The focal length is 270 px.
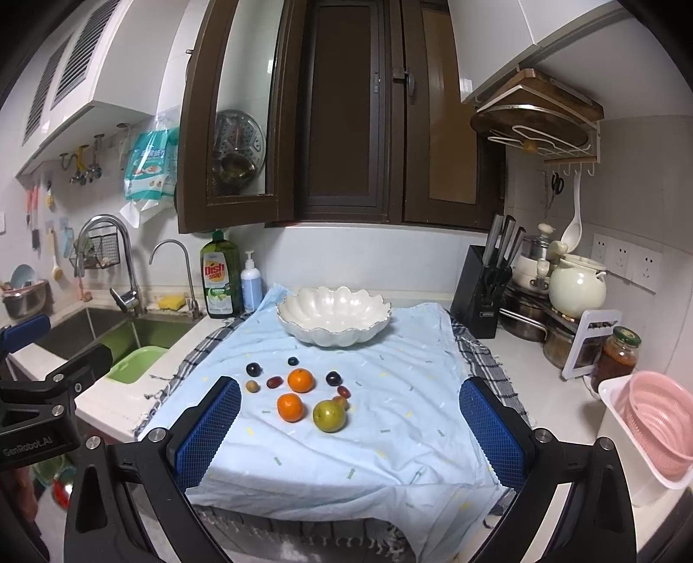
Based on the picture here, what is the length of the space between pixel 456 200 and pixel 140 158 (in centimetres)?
107.7

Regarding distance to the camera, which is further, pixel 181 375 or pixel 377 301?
pixel 377 301

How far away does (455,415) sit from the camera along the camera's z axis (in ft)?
1.25

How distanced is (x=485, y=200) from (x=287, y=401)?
0.82 metres

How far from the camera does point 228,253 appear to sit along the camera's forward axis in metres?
0.67

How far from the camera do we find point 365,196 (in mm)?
852

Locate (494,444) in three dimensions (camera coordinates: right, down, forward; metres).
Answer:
(0.050, 0.051, 0.073)

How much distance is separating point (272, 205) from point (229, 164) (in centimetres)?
17.3

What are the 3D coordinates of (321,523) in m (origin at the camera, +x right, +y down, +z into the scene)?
(-0.045, 0.351, 0.303)

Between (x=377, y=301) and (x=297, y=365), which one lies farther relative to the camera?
(x=377, y=301)

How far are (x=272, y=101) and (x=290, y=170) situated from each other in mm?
222

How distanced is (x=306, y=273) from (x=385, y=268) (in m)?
0.23

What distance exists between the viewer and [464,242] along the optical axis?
748mm

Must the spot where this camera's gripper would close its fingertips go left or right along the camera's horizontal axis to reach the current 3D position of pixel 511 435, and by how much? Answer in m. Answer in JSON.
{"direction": "right", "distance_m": 0.050}

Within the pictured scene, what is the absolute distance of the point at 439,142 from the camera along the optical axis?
0.71m

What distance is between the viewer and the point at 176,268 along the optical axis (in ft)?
2.58

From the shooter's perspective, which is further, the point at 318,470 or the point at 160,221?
the point at 160,221

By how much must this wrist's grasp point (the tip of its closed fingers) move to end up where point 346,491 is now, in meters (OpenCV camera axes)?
(-0.006, 0.206, 0.141)

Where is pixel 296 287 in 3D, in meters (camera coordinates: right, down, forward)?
(-0.163, -0.031, 0.805)

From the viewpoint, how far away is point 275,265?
0.78 meters

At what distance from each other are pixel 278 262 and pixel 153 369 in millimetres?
472

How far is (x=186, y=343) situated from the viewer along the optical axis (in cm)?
57.1

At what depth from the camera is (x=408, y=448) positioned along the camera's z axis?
32.0 centimetres

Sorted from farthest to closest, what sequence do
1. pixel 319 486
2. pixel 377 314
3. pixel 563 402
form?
1. pixel 377 314
2. pixel 563 402
3. pixel 319 486

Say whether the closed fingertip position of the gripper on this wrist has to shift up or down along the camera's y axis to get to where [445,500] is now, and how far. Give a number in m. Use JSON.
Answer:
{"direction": "down", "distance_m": 0.188}

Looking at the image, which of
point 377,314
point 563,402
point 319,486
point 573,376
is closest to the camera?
point 319,486

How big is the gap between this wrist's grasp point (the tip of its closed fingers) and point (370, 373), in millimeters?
390
